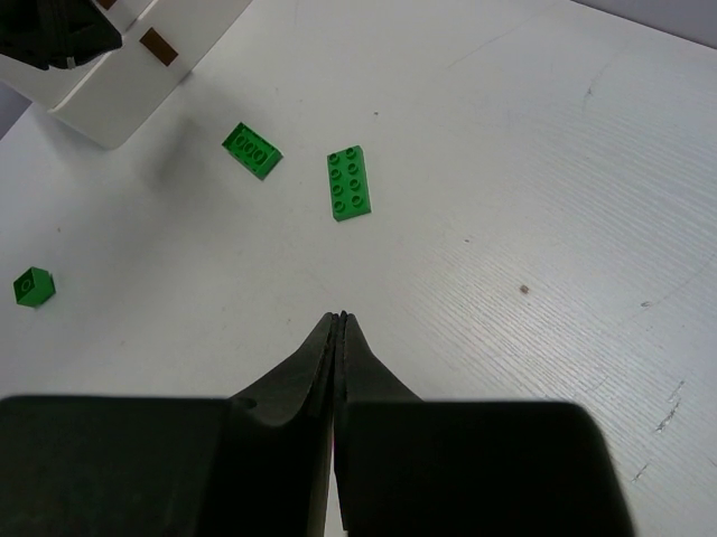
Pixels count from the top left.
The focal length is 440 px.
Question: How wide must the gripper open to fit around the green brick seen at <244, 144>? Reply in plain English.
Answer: A gripper closing on the green brick seen at <244, 144> needs an opening of about 3.2 cm.

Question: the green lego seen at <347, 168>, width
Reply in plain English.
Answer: The green lego seen at <347, 168> has a width of 3.1 cm.

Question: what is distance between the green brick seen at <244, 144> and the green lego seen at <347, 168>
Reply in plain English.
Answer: The actual distance between the green brick seen at <244, 144> and the green lego seen at <347, 168> is close to 12.6 cm.

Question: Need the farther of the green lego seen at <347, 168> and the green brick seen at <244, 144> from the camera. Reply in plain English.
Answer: Between the green brick seen at <244, 144> and the green lego seen at <347, 168>, the one that lies farther from the camera is the green brick.

